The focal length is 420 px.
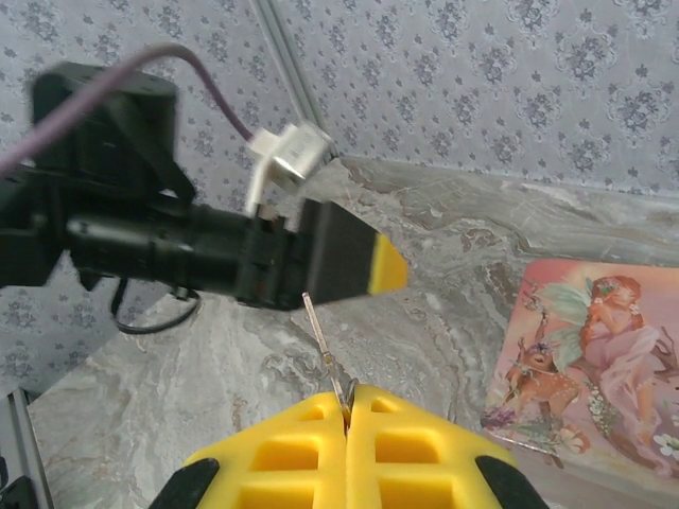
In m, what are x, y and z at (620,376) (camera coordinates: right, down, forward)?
(0.189, 0.083, 0.278)

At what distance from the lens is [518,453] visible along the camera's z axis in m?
0.270

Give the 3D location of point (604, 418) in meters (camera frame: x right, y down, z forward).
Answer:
(0.168, 0.105, 0.262)

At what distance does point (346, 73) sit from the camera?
2.523 ft

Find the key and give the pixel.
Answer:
(323, 346)

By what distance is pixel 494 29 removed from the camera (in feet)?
1.748

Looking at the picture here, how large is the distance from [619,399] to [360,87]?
66.1cm

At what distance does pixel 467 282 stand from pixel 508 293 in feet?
0.169

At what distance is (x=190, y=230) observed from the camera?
252mm

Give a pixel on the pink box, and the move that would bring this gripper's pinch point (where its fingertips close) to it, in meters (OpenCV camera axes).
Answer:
[593,361], offset (0.179, 0.040, 0.198)

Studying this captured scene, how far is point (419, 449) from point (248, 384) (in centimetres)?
46.7

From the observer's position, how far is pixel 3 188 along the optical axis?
227 mm

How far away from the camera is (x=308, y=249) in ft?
0.747

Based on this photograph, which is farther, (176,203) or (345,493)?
(176,203)

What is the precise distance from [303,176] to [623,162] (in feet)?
1.519

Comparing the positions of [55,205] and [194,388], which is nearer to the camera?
[55,205]

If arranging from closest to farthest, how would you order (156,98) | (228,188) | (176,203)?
(156,98), (176,203), (228,188)

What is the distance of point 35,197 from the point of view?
0.726ft

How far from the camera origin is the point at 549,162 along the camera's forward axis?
59.8 centimetres
